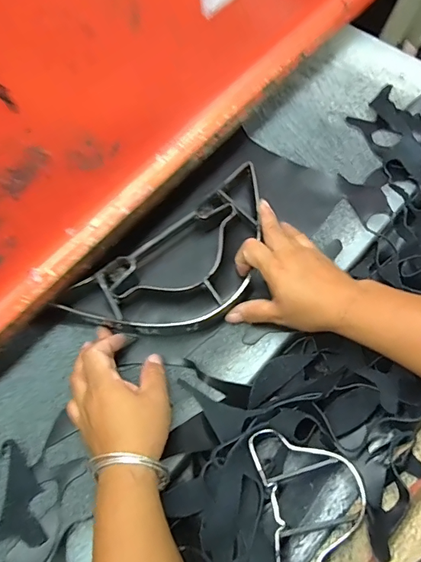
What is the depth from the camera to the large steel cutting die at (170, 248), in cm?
46.5
